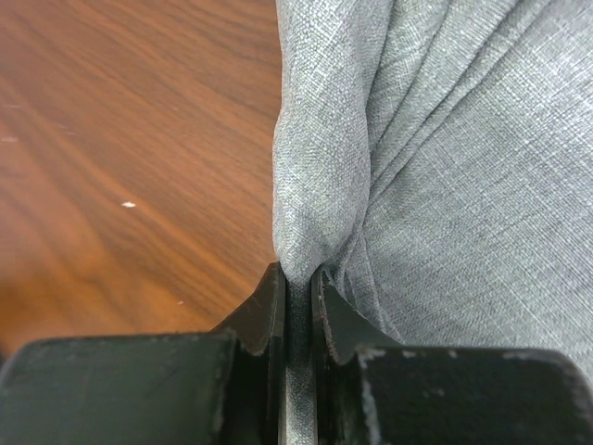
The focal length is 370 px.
If the hand keeps moving straight where it points, how far until the fingertips are level with the cloth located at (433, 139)? [millimeters]
23 millimetres
Exercise: find the lateral displacement from the fingertips to the cloth.
[A] right by 46 millimetres
[B] left by 46 millimetres
[A]
